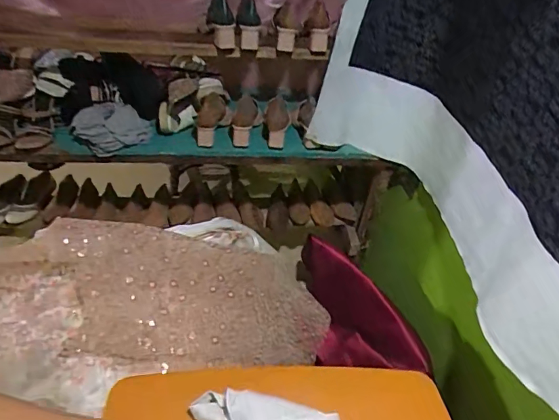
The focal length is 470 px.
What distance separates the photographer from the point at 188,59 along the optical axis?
54.97 inches

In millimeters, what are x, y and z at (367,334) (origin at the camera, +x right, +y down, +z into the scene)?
(254, 359, 1339)

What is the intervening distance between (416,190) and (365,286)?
1.172 ft

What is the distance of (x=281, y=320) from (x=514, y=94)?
684mm

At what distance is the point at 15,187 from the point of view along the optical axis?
1727 millimetres

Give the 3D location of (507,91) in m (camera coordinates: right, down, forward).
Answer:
(0.477, -0.249, 0.975)

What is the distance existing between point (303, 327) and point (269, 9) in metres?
1.114

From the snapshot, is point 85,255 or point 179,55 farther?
point 179,55

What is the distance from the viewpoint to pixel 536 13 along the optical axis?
888 mm

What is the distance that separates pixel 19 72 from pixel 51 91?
103 mm

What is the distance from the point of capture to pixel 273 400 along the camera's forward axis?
60.7 cm

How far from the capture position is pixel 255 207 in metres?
1.773

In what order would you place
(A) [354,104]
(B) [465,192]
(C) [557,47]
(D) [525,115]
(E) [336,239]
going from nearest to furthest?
(C) [557,47], (D) [525,115], (B) [465,192], (A) [354,104], (E) [336,239]

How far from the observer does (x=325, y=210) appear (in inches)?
69.07

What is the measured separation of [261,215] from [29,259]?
0.985 metres

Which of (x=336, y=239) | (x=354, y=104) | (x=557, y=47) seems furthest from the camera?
(x=336, y=239)

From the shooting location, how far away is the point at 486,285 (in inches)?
38.29

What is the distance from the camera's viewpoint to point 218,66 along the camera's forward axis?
4.775ft

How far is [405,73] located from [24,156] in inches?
44.45

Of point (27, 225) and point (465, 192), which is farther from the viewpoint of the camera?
point (27, 225)

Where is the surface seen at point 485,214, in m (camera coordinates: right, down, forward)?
(0.459, 0.010, 1.035)

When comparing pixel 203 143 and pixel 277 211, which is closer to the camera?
pixel 203 143

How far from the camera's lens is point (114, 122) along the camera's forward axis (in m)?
1.306
